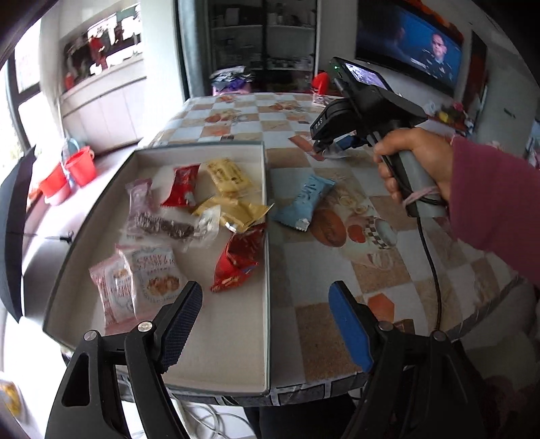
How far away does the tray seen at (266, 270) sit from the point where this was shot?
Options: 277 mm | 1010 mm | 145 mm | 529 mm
145 mm
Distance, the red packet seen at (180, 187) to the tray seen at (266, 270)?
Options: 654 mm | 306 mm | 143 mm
143 mm
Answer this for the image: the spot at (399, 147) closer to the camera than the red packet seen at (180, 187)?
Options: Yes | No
Yes
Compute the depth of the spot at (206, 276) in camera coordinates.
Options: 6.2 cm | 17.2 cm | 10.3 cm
17.2 cm
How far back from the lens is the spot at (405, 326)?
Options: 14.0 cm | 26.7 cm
14.0 cm
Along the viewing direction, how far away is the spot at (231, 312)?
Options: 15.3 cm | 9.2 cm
15.3 cm
